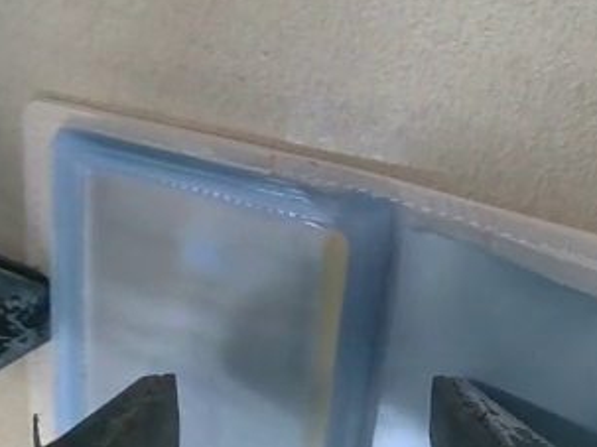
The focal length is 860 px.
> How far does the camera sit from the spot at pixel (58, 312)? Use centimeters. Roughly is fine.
In this image, the depth of the spot at pixel (58, 312) is roughly 18 centimeters.
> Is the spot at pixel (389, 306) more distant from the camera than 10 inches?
nope
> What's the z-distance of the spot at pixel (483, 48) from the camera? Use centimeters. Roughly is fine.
The spot at pixel (483, 48) lies at roughly 14 centimeters from the camera.
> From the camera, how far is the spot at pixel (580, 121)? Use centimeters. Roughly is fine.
Along the camera's viewing axis, the spot at pixel (580, 121) is 14 centimeters out.
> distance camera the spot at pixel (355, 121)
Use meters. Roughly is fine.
The distance between the lens and the spot at pixel (355, 121) is 0.15 meters.
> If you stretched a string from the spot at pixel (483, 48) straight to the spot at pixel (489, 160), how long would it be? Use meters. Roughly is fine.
The segment joining the spot at pixel (483, 48) and the spot at pixel (489, 160) has a length of 0.02 meters.
